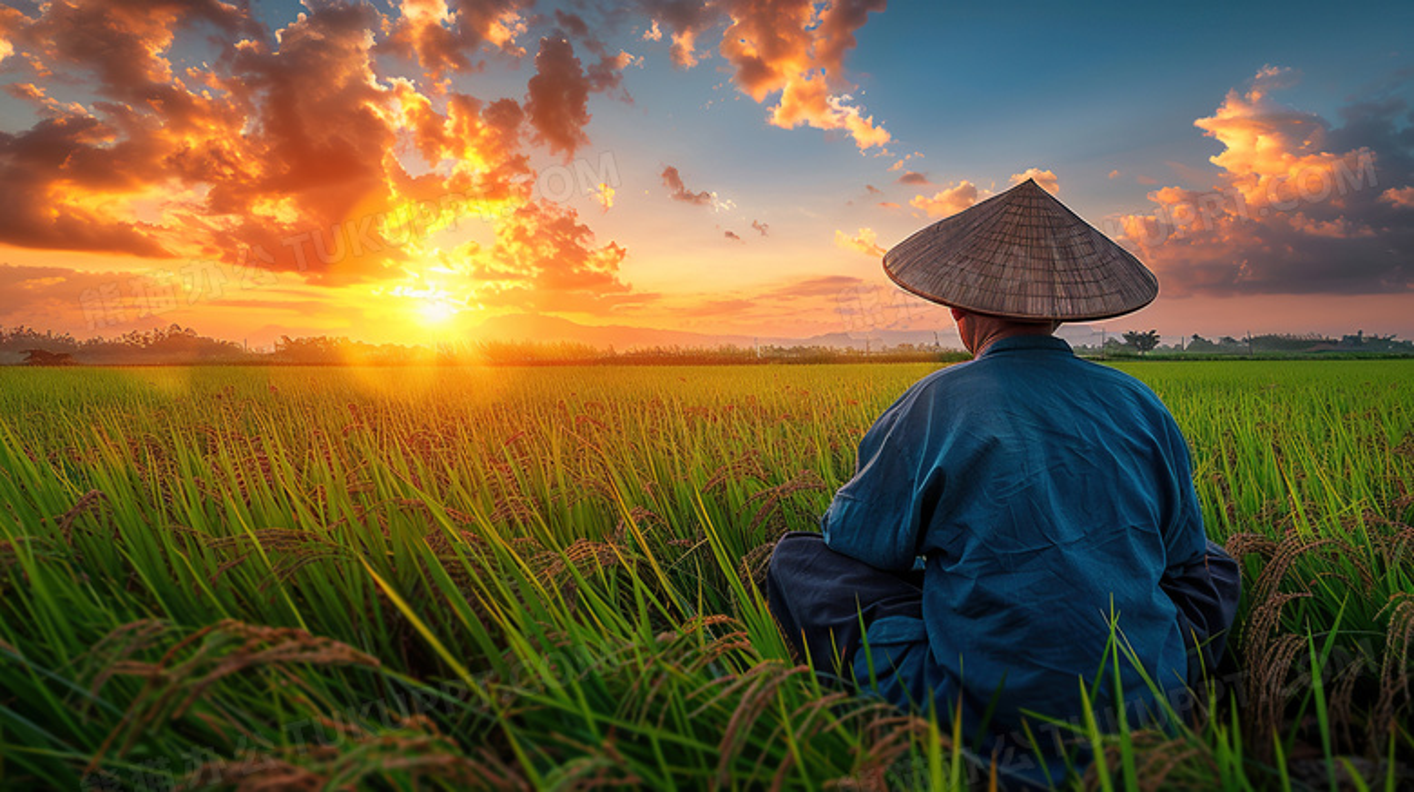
I want to know how far the woven bamboo hat seen at 1021,263 is from the camera. No need to be exact. Reply in plain English.
The depth of the woven bamboo hat seen at 1021,263 is 123 centimetres.
From where the camera is, is pixel 1050,223 the more distant one compared to pixel 985,506? True or false?
true
At what distance from the camera does pixel 1059,651 appear? No need to be exact. Reply in plain English.
The range from the camera to pixel 1059,651 is 101 centimetres.
